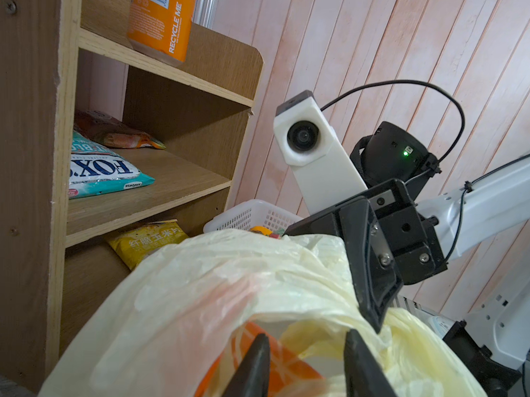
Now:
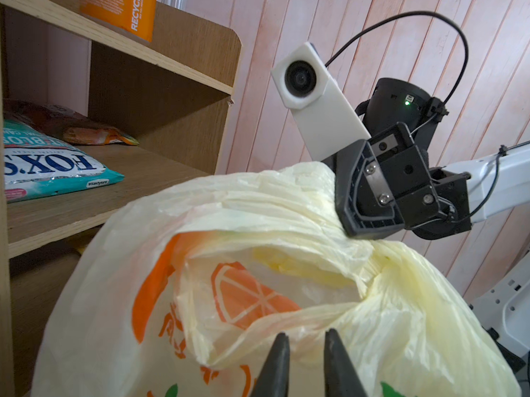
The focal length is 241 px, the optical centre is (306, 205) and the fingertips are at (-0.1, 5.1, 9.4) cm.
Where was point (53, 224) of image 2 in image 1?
[98, 221]
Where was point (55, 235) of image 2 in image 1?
[100, 230]
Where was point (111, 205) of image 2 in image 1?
[144, 206]
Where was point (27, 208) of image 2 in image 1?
[78, 205]
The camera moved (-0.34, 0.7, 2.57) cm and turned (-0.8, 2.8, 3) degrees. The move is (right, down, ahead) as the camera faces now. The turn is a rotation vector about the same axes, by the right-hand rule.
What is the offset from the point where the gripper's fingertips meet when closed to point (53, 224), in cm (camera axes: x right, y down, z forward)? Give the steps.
Same point in image 1: (98, 221)
Lens distortion: small
Without the rotation = (98, 221) rotated by (0.8, -2.8, -3) degrees = (78, 230)
Parallax in x = 78 - 53 = 25 px
Pixels from centre = 78 - 306 = -228 px
Depth = (focal length * move right - pixels from centre * move ahead) / parallax = (241 * (-0.34) - (-228) * 2.57) / 25 = (-81.94 - (-585.96)) / 25 = 504.02 / 25 = 20.2 cm
Right of the camera: about -21.3 cm
Down from the camera: about 1.4 cm
From the fingertips = (right, down, depth) - fingertips = (-21.3, 1.4, 20.2) - (-0.1, 5.1, 9.4) = (-21.2, -3.7, 10.8) cm
Between the fingers? no
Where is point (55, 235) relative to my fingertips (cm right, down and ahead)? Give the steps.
Same point in image 1: (100, 230)
Lens distortion: small
Without the rotation = (100, 230) rotated by (0.8, -2.8, -3) degrees = (81, 239)
Parallax in x = 81 - 55 = 26 px
Pixels from centre = 81 - 306 = -225 px
Depth = (focal length * move right - pixels from centre * move ahead) / parallax = (241 * (-0.34) - (-225) * 2.57) / 26 = (-81.94 - (-578.25)) / 26 = 496.31 / 26 = 19.1 cm
Right of the camera: about -19.9 cm
Down from the camera: about 2.1 cm
From the fingertips = (right, down, depth) - fingertips = (-19.9, 2.1, 19.1) - (-0.1, 5.1, 9.4) = (-19.8, -3.0, 9.7) cm
Between the fingers? no
